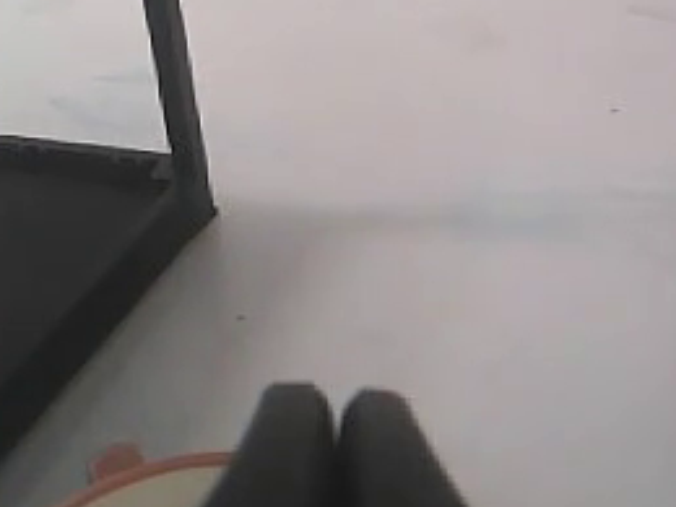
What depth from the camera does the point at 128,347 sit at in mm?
455

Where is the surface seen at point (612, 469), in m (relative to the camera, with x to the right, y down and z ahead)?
(0.079, 0.062, 0.379)

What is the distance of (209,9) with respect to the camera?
719mm

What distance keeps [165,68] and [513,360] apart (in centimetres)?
16.9

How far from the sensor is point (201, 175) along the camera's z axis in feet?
1.662

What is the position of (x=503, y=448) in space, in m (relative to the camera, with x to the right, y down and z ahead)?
(0.050, 0.058, 0.392)

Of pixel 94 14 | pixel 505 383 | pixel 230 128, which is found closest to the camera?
pixel 505 383

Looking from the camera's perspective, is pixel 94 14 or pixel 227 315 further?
pixel 94 14

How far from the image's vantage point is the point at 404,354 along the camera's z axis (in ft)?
1.430

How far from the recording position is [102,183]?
0.534 meters

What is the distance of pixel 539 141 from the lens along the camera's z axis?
549 mm

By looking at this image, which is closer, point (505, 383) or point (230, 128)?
point (505, 383)

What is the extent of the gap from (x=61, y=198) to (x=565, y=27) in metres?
0.274

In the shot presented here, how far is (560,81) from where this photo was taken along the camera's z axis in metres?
0.594

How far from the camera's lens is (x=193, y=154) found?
1.632ft

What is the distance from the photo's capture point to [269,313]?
1.522 ft

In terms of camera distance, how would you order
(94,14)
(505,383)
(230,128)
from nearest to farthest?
(505,383) → (230,128) → (94,14)

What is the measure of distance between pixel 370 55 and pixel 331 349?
24.1 cm

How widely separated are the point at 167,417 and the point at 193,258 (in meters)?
0.092

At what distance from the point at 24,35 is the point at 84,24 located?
0.111ft

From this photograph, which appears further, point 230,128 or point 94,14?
point 94,14

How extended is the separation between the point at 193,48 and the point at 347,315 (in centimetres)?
26.6

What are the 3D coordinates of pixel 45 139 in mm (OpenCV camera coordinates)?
(-138, -54, 604)
